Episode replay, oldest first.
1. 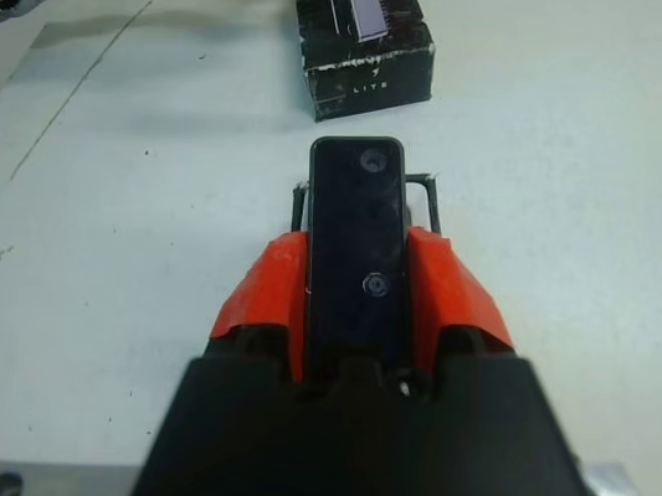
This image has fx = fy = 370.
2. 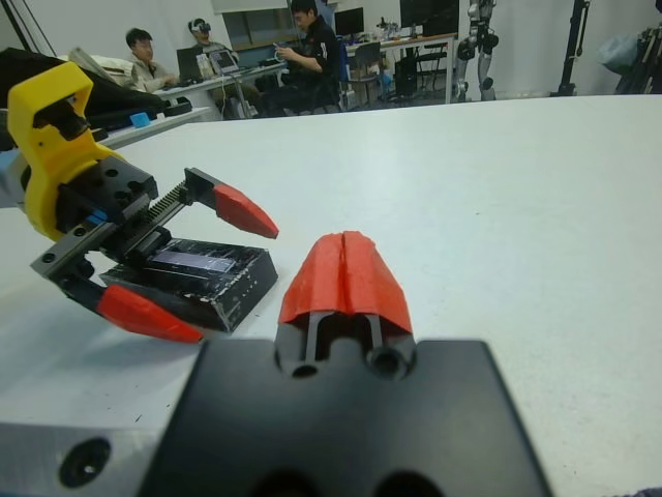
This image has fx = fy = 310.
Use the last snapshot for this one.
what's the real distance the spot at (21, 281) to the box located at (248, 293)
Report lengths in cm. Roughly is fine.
Around 25 cm

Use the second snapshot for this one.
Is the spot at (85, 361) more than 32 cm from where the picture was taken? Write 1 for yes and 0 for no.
0

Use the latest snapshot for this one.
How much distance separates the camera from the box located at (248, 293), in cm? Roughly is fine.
Around 20 cm

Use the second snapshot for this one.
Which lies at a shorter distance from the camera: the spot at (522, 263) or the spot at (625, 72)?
The spot at (522, 263)

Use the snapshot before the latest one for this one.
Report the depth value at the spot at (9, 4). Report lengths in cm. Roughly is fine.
Around 20 cm

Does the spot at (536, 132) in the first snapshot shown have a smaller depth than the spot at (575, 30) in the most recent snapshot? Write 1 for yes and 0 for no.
1

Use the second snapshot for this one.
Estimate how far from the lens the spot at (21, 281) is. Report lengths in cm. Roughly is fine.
Around 28 cm

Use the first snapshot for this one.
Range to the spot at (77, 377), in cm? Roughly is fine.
Around 14 cm

